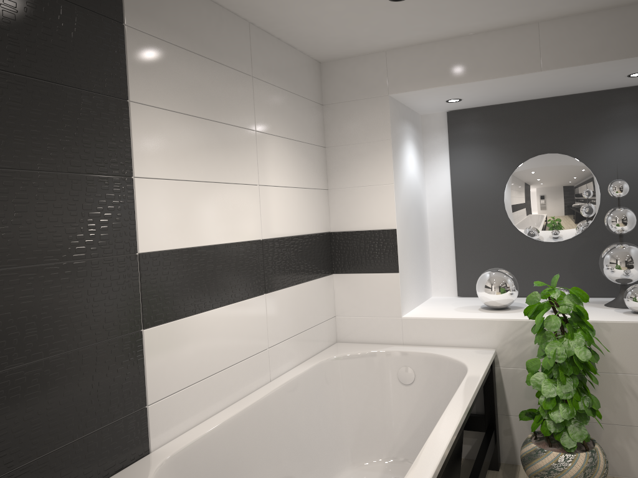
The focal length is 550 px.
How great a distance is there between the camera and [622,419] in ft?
9.77

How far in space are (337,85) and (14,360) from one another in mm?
2606

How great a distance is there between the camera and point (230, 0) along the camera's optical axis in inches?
101

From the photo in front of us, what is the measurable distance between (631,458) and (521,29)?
2427 mm

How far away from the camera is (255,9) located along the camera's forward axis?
105 inches

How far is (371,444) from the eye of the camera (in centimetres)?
327

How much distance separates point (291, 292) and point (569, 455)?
1617mm

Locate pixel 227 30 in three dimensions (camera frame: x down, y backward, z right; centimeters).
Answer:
(-91, -264, -44)

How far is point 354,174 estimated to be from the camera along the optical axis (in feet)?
11.7

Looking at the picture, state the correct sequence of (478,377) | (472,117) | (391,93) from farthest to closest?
(472,117) > (391,93) > (478,377)

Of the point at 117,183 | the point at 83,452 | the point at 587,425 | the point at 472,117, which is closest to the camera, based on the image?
the point at 83,452

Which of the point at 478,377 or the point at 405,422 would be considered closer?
the point at 478,377

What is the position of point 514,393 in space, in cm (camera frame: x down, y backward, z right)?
(100, -320, 113)

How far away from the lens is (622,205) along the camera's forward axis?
3670 millimetres

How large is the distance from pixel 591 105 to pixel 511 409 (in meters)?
2.08

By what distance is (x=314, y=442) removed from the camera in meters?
2.97

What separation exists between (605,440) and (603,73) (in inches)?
81.6

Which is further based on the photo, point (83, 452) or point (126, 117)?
point (126, 117)

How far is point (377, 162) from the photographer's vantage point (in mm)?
3504

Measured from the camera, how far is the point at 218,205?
2.50 m

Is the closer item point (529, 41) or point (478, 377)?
point (478, 377)

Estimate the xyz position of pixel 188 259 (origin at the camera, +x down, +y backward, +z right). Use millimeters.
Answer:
(159, -2282, -539)

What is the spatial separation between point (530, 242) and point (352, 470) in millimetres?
1973
